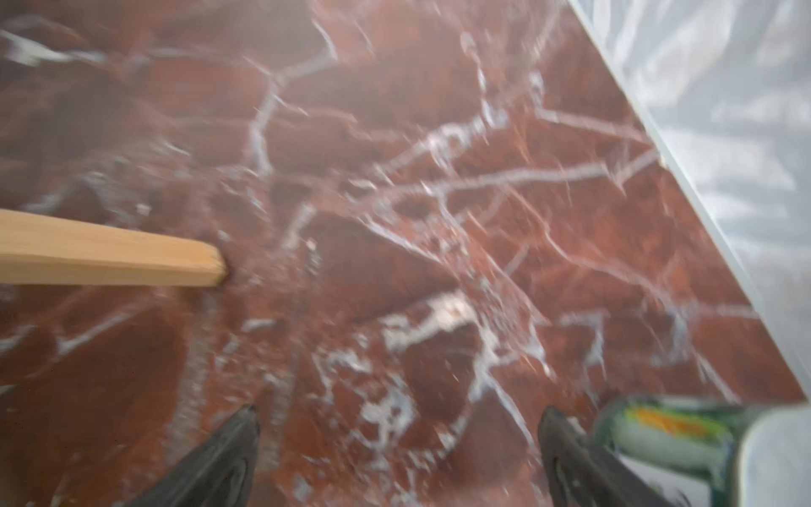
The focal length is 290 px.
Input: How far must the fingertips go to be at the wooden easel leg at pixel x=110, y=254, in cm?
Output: 12.4
